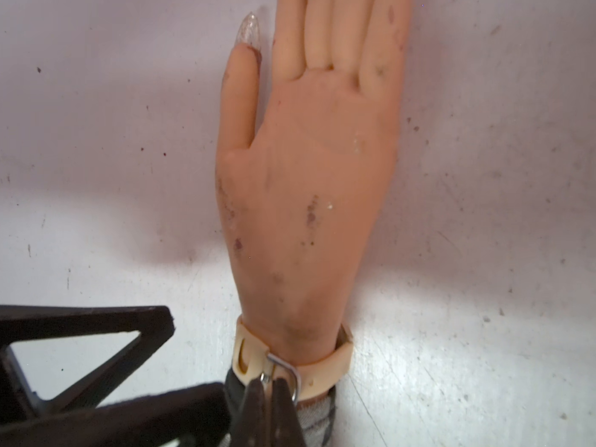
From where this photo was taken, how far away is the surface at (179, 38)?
It's roughly 0.169 m from the lens.
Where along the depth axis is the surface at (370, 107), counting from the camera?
Roughly 0.112 m from the viewpoint.
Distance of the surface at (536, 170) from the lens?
Roughly 0.122 m.
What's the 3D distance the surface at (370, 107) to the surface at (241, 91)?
0.065 m or so.
